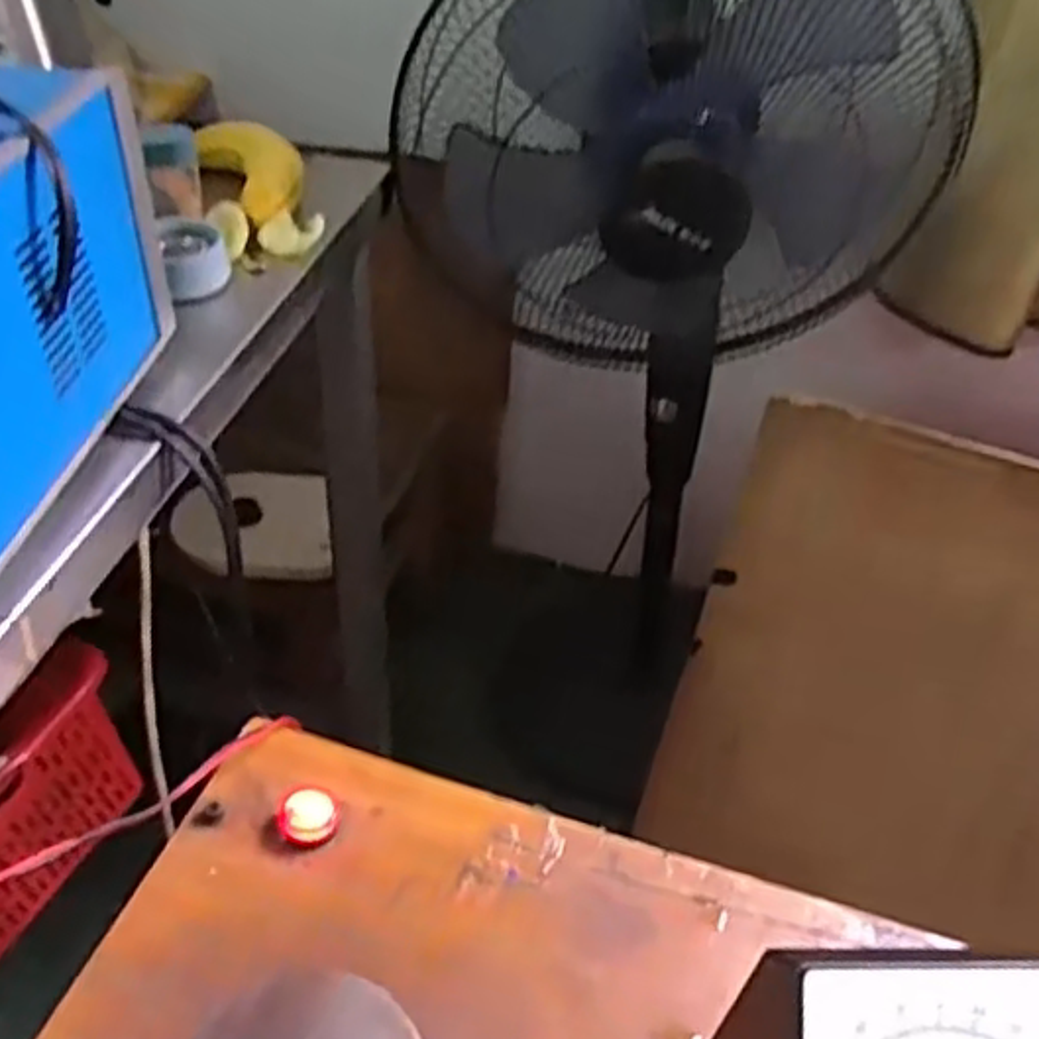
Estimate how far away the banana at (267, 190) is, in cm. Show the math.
Edges: (242, 121), (242, 261)
True size ≈ 9.7 cm
Size in the image = 261 - 121 = 140 px
Focal length ≈ 1090 px
Distance = focal length · true size / size in the image = 1090 · 9.7 / 140 = 75.5 cm
